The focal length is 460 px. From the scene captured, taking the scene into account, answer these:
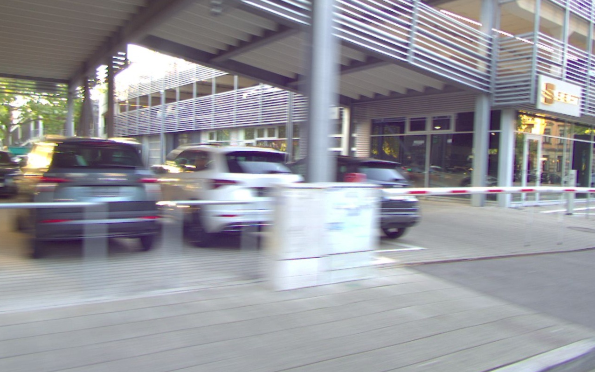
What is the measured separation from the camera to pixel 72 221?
532cm

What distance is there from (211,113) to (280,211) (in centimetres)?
2545

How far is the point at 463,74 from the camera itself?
15419 millimetres

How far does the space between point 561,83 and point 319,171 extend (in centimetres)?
1350

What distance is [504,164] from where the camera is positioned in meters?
16.2

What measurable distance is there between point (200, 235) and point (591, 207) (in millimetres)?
15019

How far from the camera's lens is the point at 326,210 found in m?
5.29

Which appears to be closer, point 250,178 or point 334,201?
point 334,201

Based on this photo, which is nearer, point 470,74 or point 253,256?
point 253,256

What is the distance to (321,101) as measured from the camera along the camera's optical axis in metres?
6.12

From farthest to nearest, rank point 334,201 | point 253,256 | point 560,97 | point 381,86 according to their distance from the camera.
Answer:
point 381,86 > point 560,97 > point 253,256 > point 334,201

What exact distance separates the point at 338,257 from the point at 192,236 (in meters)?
2.58

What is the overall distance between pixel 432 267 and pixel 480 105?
11176 mm

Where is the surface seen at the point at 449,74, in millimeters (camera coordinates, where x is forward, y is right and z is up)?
(14775, 4656, 3305)

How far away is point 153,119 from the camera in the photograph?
36119mm

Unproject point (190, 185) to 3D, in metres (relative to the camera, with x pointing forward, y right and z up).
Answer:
(7.11, -1.69, 0.01)

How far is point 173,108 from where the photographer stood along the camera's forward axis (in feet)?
126

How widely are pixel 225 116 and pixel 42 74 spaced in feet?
35.1

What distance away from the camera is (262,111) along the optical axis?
25267 mm

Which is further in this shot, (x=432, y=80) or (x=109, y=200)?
(x=432, y=80)

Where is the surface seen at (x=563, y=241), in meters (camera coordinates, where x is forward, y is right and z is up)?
(10.08, 5.41, -1.08)

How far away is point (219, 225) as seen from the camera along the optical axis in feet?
21.4

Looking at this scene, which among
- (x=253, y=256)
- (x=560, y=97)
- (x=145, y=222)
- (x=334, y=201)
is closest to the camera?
(x=334, y=201)
